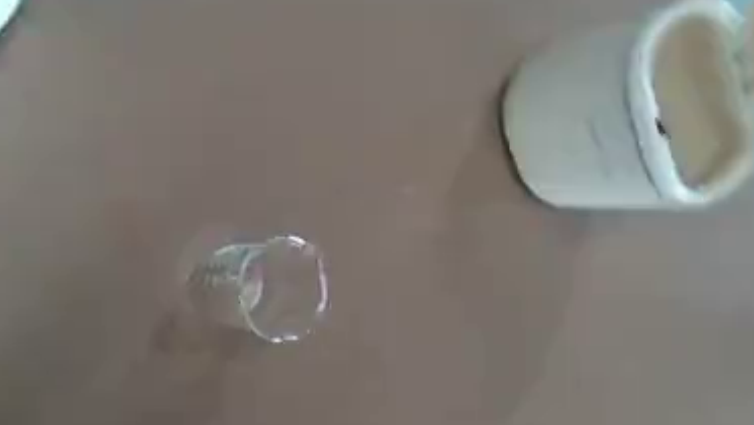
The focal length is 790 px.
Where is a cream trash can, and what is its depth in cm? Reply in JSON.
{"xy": [655, 116], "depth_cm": 49.3}
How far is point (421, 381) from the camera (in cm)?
57.7
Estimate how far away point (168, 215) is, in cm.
48.2
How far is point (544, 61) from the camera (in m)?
0.576
